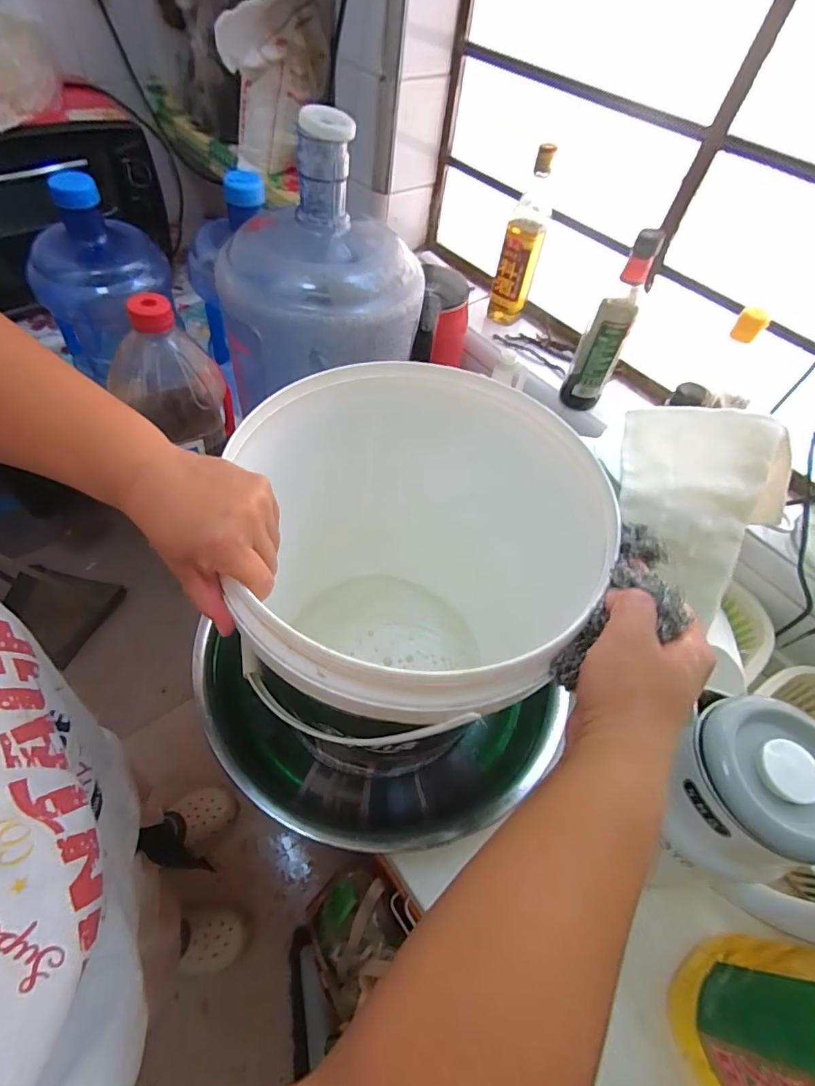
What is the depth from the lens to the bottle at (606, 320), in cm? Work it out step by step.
Edge pixels: (651, 228), (573, 410)
Real span across the line of sight ≈ 28.2 cm
Apparent span = √((651 - 573)² + (410 - 228)²) = 198 px
Focal length ≈ 480 px
Distance from the camera = focal length × real span / apparent span = 480 × 28.2 / 198 = 68.4 cm
